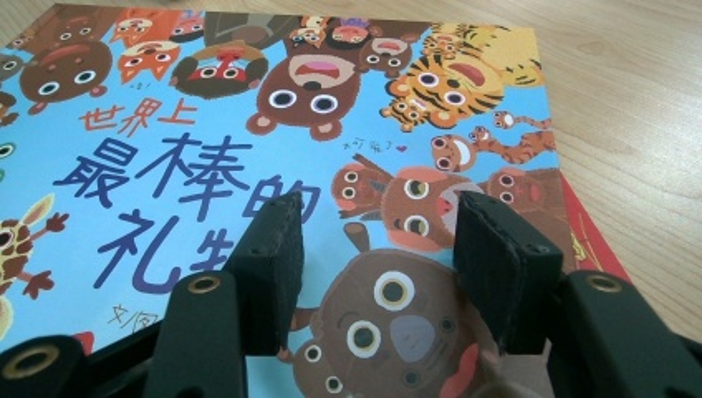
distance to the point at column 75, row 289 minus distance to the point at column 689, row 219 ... -24 mm.
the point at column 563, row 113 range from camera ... 168 mm.
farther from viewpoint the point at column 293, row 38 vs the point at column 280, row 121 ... The point at column 293, row 38.
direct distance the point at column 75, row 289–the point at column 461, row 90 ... 156 mm.
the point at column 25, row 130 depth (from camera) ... 151 mm.
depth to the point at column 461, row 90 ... 150 mm.
